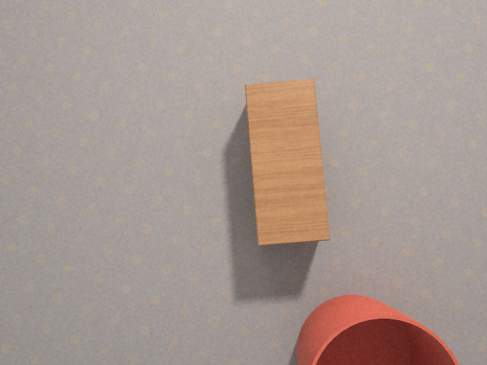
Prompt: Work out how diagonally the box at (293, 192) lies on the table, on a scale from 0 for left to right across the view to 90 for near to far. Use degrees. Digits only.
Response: 85

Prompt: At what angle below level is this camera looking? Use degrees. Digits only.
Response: 84

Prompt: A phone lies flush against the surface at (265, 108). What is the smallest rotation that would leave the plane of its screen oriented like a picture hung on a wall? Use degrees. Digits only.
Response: 90

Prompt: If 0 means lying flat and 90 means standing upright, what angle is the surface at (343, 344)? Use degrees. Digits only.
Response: 0

